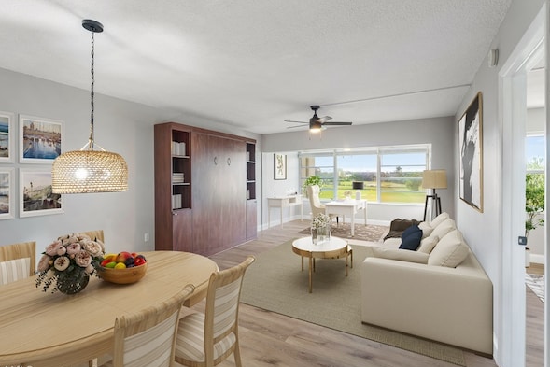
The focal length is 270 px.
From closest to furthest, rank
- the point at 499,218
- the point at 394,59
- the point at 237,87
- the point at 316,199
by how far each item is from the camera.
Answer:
the point at 499,218
the point at 394,59
the point at 237,87
the point at 316,199

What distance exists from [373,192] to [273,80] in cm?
592

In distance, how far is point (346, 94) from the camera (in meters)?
3.82

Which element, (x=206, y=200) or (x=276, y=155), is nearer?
(x=206, y=200)

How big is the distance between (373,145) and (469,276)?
410 cm

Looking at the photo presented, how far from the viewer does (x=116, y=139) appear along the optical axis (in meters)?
3.84

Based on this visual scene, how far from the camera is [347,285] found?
3576 millimetres

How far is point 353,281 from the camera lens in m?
3.70

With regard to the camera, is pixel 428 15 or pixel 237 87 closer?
pixel 428 15

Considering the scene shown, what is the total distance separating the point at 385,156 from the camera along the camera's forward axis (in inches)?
314

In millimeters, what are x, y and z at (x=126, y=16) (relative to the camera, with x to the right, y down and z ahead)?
(-1012, -1138, 1838)

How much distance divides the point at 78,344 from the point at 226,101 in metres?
3.49

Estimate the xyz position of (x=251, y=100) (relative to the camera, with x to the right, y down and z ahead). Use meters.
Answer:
(-0.35, -1.23, 4.03)

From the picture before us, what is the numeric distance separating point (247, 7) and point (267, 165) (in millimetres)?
5825

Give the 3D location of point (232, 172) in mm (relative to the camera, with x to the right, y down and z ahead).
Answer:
(-882, -232, 5583)

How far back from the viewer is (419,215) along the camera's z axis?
7385 millimetres

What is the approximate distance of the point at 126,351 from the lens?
1117 millimetres

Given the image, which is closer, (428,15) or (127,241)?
(428,15)

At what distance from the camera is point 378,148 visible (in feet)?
26.1

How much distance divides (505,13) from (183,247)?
4.53 meters

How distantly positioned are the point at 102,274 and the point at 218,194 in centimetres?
349

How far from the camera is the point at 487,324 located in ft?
7.22

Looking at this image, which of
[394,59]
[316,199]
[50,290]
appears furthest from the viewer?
[316,199]
